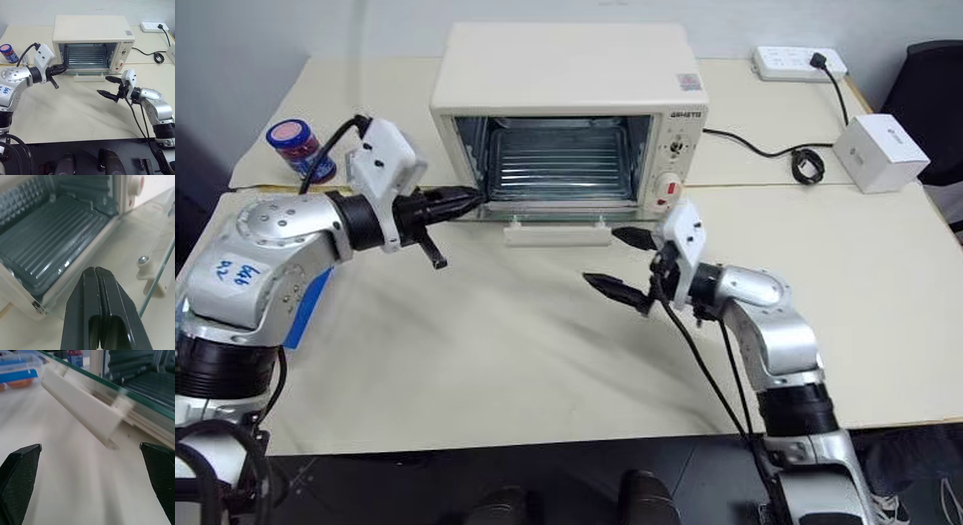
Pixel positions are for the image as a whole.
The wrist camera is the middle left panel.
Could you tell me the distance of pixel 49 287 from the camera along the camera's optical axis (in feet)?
0.646

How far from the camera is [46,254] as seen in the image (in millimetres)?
236

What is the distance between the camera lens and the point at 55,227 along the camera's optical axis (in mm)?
277

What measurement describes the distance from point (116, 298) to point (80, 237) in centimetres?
20.5

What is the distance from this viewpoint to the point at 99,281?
0.073 meters

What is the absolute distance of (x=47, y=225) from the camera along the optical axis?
283 millimetres

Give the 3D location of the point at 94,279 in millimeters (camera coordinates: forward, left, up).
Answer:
(73, -3, -9)

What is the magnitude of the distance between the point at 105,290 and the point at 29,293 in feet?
0.421

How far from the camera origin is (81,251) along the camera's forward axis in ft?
0.763

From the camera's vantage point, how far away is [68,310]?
0.061 m

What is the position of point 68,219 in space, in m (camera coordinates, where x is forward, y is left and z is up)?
(0.292, 0.038, 0.088)

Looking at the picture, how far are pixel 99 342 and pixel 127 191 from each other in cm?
27.7

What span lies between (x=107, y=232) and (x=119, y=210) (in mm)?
62

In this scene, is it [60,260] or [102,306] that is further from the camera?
[60,260]

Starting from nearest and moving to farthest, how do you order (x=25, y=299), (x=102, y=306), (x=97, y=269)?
(x=102, y=306) → (x=97, y=269) → (x=25, y=299)

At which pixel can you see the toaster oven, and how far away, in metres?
(41, 240), 0.257 metres

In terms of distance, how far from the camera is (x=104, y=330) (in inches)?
2.41
